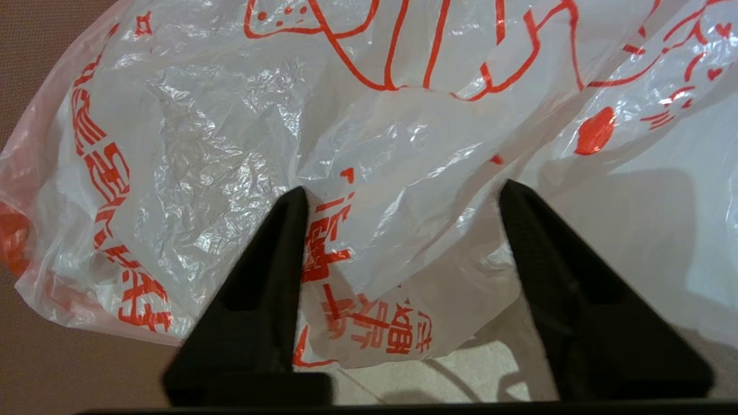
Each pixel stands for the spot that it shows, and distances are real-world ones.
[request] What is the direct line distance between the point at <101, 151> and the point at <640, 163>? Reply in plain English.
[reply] It comes to 26.2 centimetres.
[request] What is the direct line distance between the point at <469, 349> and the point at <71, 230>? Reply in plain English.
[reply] It comes to 28.5 centimetres.
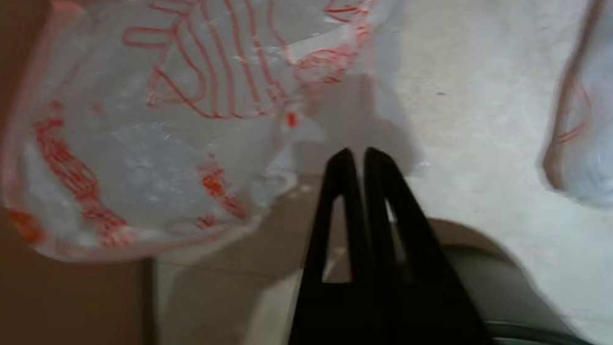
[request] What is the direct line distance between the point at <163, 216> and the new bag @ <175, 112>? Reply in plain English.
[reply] It comes to 9.6 centimetres.
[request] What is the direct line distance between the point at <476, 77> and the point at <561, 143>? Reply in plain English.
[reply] It comes to 12.3 centimetres.
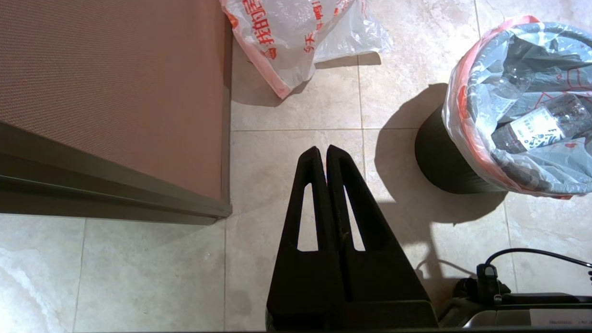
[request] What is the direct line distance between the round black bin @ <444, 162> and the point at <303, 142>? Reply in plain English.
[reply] It comes to 30.1 centimetres.
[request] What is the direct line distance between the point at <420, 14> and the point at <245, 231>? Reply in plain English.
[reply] It comes to 70.1 centimetres.
